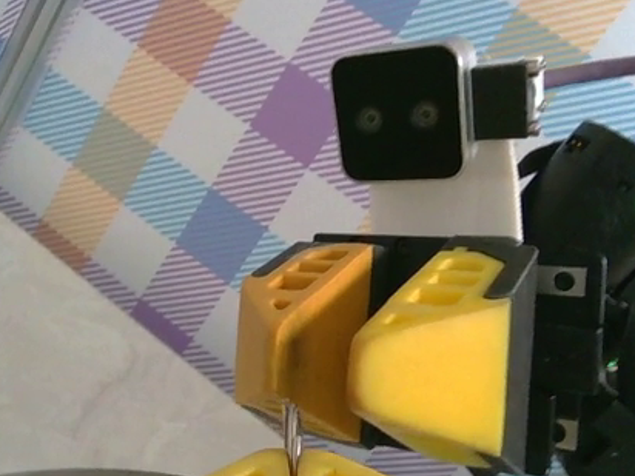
Which of the point at (125, 415) and the point at (594, 85) is the camera farther from?
(A) the point at (594, 85)
(B) the point at (125, 415)
Answer: (A)
Which of the point at (537, 182) and the point at (54, 53) is the camera farther from?
(A) the point at (537, 182)
(B) the point at (54, 53)
Answer: (B)
From the camera, how far is the point at (302, 31)?
(A) 69.9 cm
(B) 170.8 cm
(C) 44.7 cm
(D) 109.2 cm
Answer: (A)
